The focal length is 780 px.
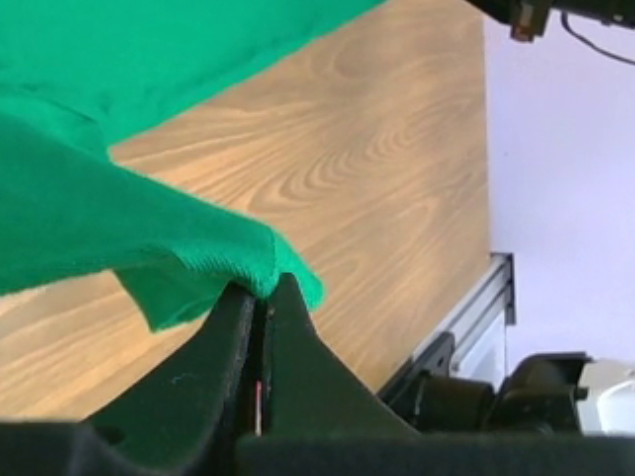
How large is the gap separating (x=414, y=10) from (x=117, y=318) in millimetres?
418

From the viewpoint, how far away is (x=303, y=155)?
490mm

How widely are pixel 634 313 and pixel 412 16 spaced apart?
0.48 m

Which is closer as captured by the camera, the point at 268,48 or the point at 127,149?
the point at 127,149

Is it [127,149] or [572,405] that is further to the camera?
[572,405]

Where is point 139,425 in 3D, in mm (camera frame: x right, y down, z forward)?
(-17, 18, 76)

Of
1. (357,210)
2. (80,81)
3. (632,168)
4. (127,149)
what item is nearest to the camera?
(80,81)

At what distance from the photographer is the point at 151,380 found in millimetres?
92

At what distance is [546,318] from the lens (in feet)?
3.18

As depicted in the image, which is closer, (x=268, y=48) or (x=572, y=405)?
(x=268, y=48)

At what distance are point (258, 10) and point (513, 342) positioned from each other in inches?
26.98

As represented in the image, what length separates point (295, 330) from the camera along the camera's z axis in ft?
0.36

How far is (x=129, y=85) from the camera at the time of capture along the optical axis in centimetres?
33.6

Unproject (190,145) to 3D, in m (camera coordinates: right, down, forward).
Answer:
(-0.063, -0.047, 0.383)

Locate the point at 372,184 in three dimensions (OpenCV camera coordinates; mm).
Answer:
(42, -41, 589)

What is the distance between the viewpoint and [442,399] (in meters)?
0.65

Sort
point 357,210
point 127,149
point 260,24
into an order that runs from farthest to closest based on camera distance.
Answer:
point 357,210
point 260,24
point 127,149

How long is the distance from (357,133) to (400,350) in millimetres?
207

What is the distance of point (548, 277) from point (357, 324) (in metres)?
0.44

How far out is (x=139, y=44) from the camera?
34.0 cm

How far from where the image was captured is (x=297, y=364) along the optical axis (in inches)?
3.80

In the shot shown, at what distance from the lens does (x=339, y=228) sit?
21.35 inches

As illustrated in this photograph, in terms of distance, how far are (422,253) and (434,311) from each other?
2.71 inches
